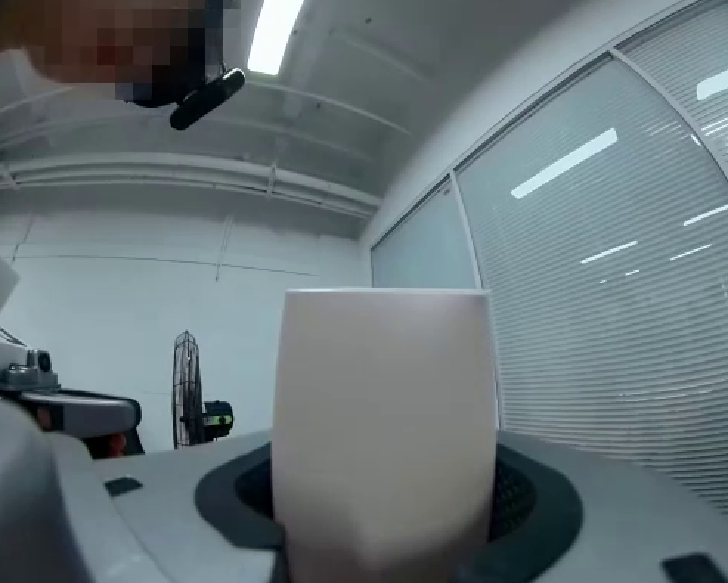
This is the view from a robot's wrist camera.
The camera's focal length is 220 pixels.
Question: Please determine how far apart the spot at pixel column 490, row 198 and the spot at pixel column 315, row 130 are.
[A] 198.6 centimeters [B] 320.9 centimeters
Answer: A

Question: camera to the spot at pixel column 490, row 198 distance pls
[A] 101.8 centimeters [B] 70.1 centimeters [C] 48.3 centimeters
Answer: A

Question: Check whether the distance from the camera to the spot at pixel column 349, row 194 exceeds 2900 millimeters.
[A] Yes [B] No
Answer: B

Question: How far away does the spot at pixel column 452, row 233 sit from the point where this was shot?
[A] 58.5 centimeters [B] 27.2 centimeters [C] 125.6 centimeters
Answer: C

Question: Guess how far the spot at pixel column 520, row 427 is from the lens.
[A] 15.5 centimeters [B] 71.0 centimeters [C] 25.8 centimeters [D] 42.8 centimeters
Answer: B

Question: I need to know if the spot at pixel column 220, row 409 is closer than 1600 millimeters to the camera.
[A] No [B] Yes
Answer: B

